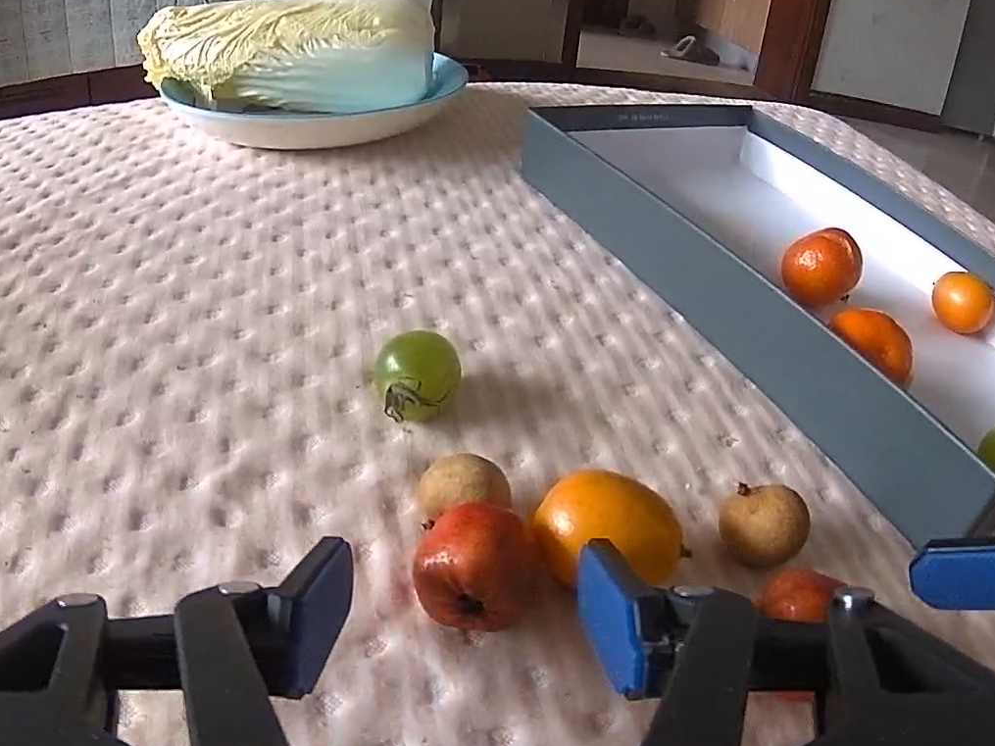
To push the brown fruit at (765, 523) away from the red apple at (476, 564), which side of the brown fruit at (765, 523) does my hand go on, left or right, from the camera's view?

Left.

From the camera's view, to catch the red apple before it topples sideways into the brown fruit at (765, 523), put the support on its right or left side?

Right.

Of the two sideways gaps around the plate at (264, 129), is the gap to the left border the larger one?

No.

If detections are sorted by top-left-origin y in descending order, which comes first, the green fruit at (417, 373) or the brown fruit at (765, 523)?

The brown fruit.

